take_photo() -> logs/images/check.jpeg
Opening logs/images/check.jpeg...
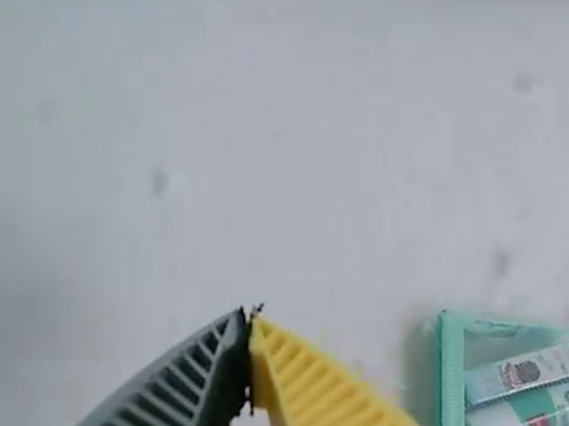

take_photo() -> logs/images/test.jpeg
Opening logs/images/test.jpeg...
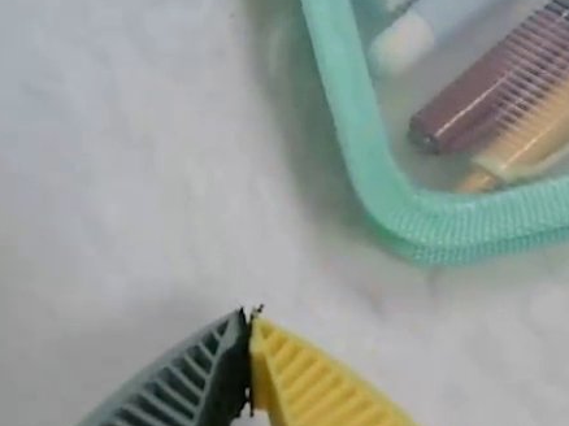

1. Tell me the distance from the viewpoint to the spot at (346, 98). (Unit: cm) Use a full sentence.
The depth of the spot at (346, 98) is 13.7 centimeters.
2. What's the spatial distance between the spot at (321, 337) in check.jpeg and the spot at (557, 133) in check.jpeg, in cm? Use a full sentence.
The direct distance between the spot at (321, 337) in check.jpeg and the spot at (557, 133) in check.jpeg works out to 17.8 centimeters.
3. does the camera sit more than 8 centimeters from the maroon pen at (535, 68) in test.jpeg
yes
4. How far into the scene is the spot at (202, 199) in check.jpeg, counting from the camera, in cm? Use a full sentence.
Relative to the camera, the spot at (202, 199) in check.jpeg sits at a depth of 32.5 centimeters.
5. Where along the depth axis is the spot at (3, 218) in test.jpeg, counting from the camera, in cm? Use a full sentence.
From where the picture was taken, the spot at (3, 218) in test.jpeg is about 15.7 centimeters away.
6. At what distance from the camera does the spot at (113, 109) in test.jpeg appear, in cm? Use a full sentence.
The spot at (113, 109) in test.jpeg has a depth from the camera of 15.8 centimeters.
